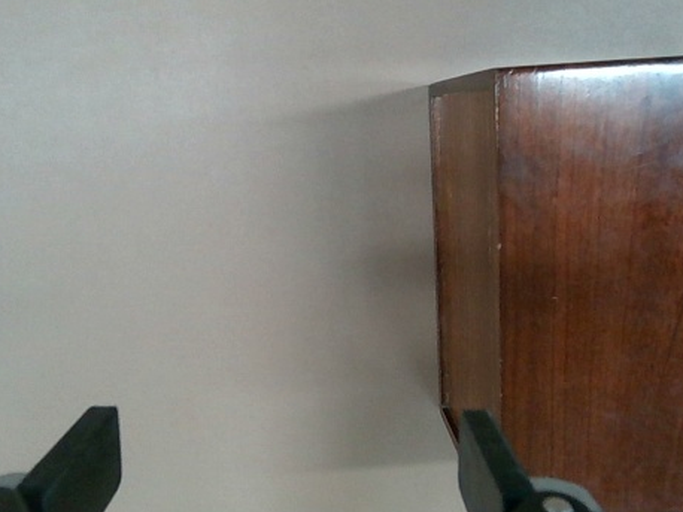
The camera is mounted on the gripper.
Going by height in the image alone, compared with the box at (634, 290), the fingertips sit lower.
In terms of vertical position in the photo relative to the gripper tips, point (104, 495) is further down.
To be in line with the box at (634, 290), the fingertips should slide 21.8 cm to the right.
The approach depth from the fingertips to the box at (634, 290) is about 22.2 cm.
